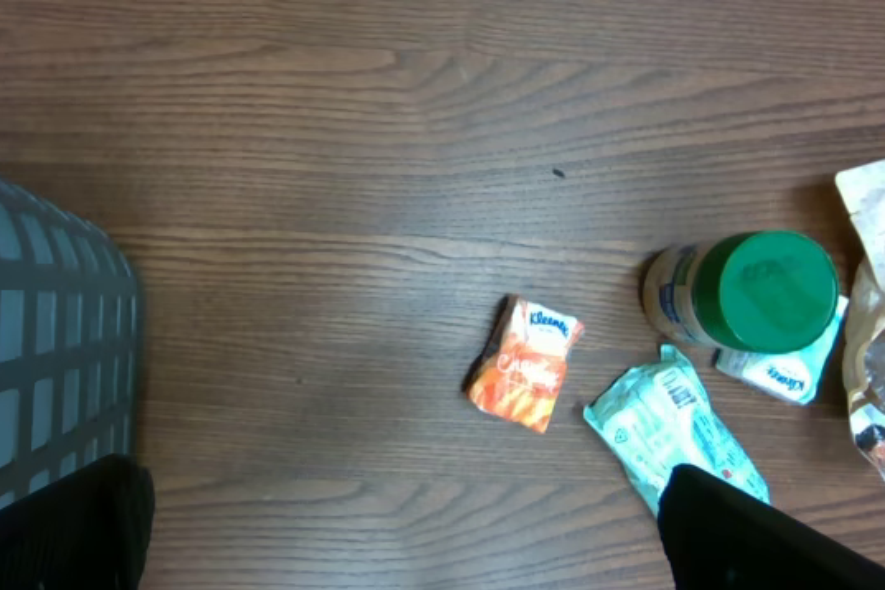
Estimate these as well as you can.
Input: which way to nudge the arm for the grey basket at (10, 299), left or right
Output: left
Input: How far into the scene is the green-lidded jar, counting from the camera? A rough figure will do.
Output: 0.28 meters
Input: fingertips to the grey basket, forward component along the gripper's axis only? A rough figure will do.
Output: 0.10 meters
